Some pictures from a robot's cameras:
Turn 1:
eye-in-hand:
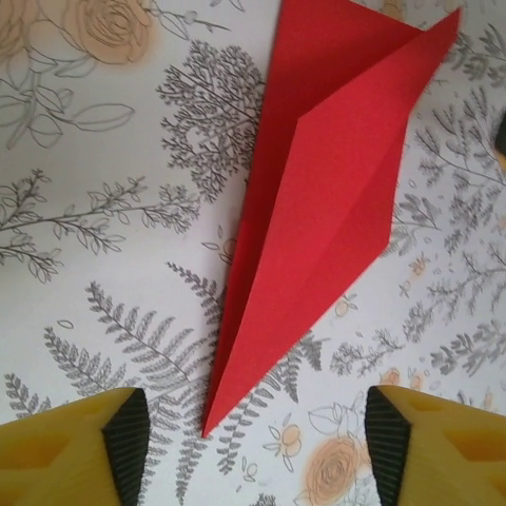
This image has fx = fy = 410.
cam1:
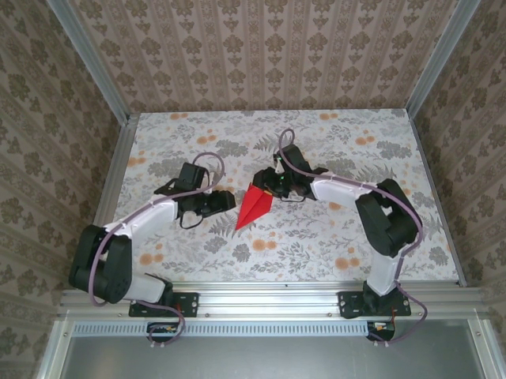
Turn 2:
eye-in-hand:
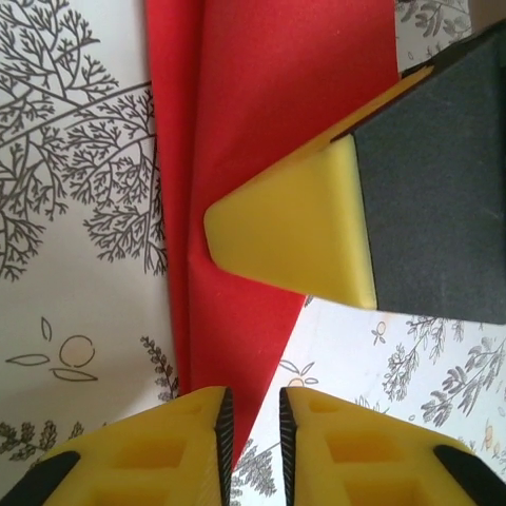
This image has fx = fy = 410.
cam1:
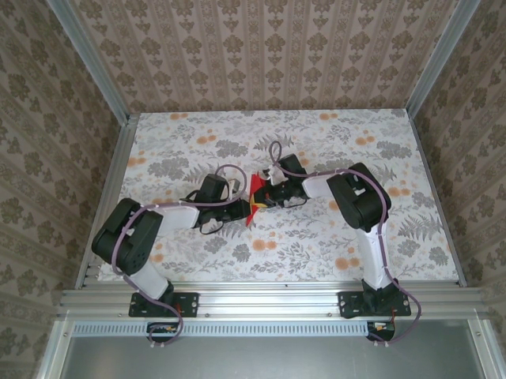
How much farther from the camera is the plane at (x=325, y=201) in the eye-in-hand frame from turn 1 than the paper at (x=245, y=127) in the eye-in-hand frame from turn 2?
75 mm
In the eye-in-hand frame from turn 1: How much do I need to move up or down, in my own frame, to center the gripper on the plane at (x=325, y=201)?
Up: 17 mm
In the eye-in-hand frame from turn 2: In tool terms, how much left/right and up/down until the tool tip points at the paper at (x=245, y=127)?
Left: 3 mm, up: 57 mm
